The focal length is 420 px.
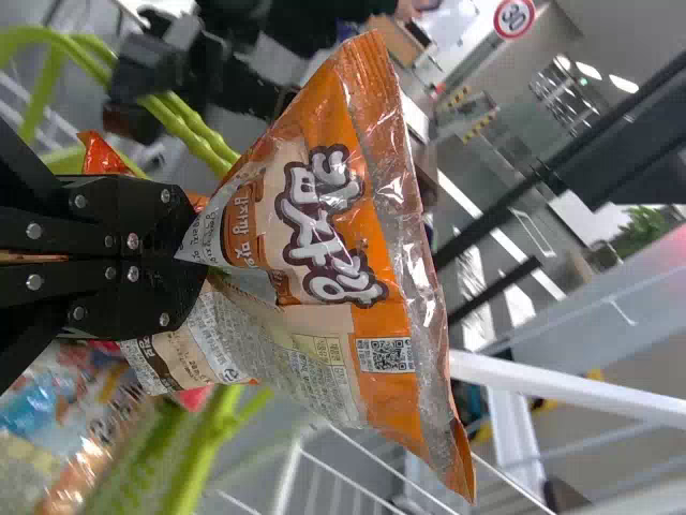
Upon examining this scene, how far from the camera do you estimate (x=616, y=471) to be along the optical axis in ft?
4.510

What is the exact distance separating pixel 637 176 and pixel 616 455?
95.5 centimetres

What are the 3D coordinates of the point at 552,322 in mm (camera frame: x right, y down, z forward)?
(931, 307, 1912)

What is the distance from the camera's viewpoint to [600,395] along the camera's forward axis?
0.949ft

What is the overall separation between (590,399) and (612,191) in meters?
1.465

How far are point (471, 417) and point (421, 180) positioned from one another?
1.476 metres

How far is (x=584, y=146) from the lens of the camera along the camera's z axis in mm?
1562

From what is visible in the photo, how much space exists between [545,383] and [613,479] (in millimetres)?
1460

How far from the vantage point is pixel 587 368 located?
70.25 inches

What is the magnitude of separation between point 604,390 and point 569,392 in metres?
0.026

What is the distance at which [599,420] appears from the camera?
160.1 centimetres

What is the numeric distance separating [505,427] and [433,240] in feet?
4.389

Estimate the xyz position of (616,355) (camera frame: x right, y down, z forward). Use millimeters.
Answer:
(1100, 413, 1711)

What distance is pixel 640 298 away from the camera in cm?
168.3

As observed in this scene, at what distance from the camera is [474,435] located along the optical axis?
2.041m

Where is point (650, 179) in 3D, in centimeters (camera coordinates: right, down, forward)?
(106.0, -26.5, 146.6)

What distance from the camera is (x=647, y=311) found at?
165.5 centimetres

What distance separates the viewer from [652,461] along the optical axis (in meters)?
1.316
